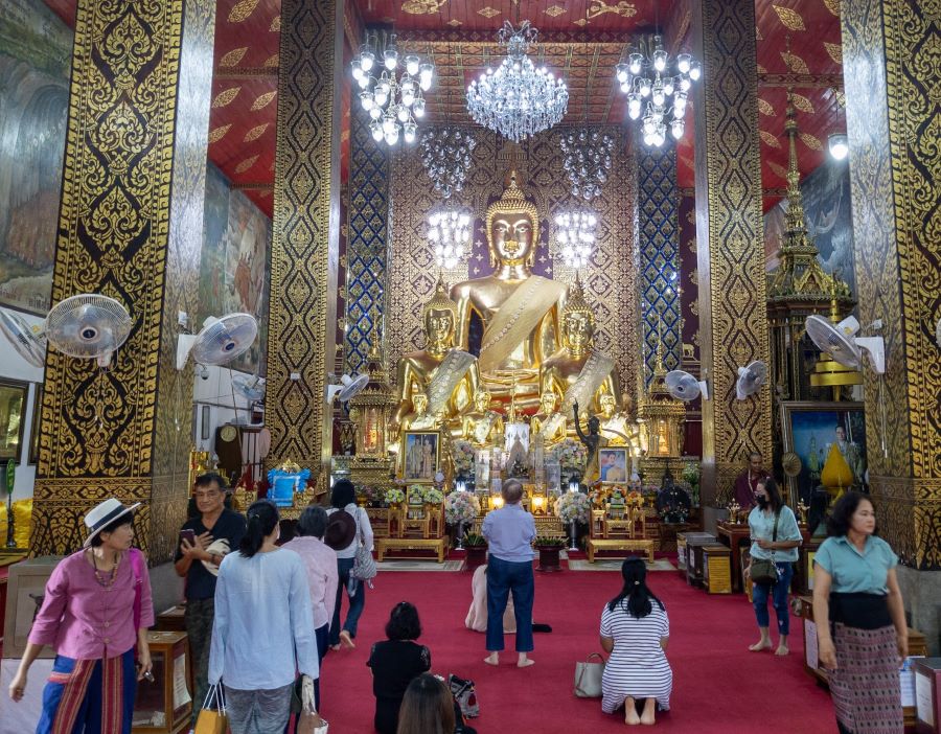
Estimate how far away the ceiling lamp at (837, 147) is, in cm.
960.2
